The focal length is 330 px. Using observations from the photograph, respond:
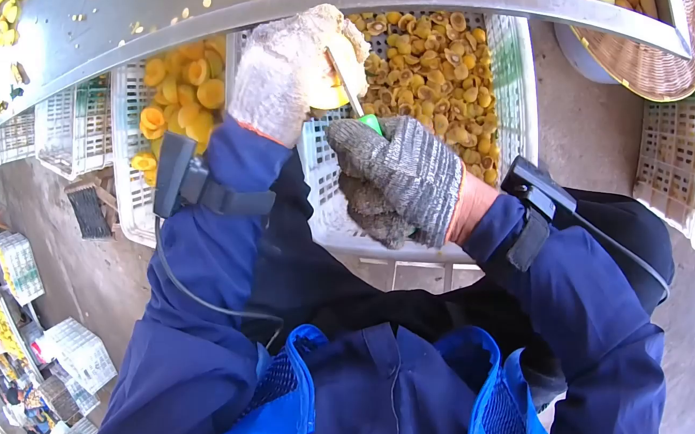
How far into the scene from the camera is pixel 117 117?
0.593m

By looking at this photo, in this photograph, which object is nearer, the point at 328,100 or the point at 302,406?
the point at 302,406

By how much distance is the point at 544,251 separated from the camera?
22.4 centimetres

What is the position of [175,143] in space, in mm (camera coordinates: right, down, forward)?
(-138, -60, 237)

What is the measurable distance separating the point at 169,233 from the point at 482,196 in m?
0.271

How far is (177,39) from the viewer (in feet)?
1.001

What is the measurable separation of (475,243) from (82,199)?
1179 mm

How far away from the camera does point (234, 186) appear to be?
25.2 centimetres

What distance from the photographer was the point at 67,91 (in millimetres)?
796

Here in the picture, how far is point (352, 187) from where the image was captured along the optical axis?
26.3 centimetres

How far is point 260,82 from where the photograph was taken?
0.681 ft

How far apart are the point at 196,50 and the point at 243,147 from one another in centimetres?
49.3

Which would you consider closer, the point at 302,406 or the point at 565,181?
the point at 302,406

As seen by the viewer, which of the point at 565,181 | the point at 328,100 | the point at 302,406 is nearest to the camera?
the point at 302,406

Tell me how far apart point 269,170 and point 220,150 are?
4.5 centimetres

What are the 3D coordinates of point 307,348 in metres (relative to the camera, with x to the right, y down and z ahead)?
(-0.043, 0.150, 0.355)

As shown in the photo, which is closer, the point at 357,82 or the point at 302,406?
the point at 302,406

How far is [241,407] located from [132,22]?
55.1 cm

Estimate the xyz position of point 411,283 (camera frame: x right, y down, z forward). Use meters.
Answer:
(0.168, 0.173, 0.838)

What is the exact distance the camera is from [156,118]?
2.039 ft

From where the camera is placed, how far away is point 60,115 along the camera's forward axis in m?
0.805

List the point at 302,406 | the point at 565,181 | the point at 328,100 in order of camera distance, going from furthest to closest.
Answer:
the point at 565,181
the point at 328,100
the point at 302,406

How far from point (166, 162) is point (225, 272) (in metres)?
0.112
